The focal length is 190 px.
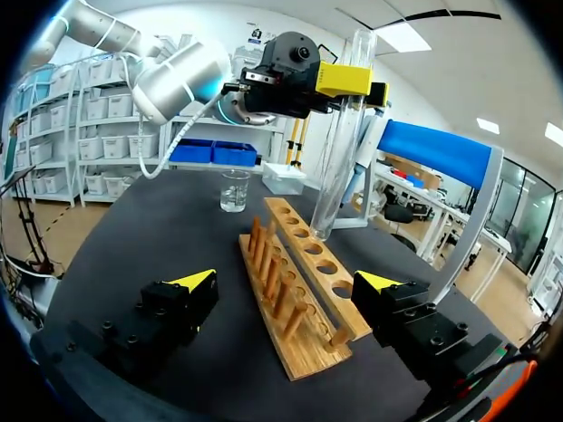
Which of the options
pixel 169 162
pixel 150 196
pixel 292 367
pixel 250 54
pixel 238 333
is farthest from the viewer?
pixel 250 54

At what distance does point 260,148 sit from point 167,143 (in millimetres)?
1178

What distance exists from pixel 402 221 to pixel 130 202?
5.770ft

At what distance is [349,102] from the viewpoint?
12.5cm

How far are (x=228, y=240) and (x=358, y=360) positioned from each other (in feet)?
0.892

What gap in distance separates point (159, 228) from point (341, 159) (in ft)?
1.076

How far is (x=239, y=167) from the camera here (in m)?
1.741

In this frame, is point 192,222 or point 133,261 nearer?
point 133,261

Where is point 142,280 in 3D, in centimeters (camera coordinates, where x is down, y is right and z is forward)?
(9.4, -18.6, 19.4)

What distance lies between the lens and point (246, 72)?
5.49 inches

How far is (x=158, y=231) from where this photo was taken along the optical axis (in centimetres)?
29.6

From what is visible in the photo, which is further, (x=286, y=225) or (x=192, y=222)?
(x=192, y=222)

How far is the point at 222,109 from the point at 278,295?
27.6 cm

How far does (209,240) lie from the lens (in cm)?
31.2

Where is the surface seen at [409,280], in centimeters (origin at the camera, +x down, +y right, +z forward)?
(13.3, 24.0, 28.5)

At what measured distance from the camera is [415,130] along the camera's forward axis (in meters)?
0.242

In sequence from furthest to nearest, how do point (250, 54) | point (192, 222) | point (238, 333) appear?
point (250, 54), point (192, 222), point (238, 333)

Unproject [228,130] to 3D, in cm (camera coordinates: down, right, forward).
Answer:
(-95.7, -63.6, 209.3)

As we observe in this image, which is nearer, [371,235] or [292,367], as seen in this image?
[292,367]

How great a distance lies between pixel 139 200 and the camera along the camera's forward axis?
1.232ft

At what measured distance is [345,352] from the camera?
148mm

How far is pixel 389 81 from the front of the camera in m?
2.392

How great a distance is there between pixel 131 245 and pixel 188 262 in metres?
0.112
